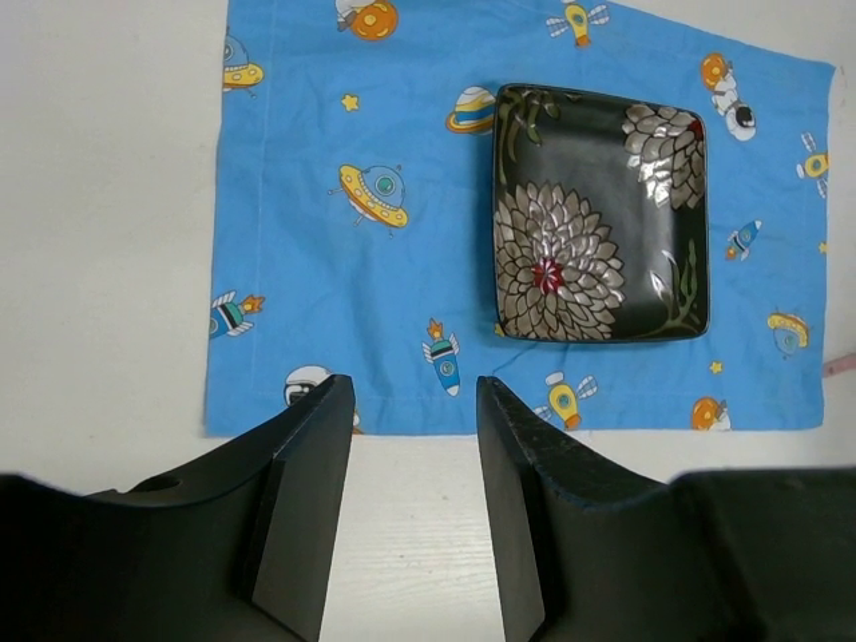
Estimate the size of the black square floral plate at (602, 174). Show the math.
Actual span ≈ 19.2 cm
Edges: (601, 95), (601, 341)
Span in the image = 341 - 95 = 246 px
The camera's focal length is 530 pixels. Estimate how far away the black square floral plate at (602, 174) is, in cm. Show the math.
Depth = focal length × actual span / span in the image = 530 × 19.2 / 246 = 41.4 cm
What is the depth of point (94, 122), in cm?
31.9
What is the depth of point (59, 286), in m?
0.310
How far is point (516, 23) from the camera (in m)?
0.406
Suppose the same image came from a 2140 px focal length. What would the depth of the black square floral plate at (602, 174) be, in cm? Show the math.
Depth = focal length × actual span / span in the image = 2140 × 19.2 / 246 = 167.0 cm
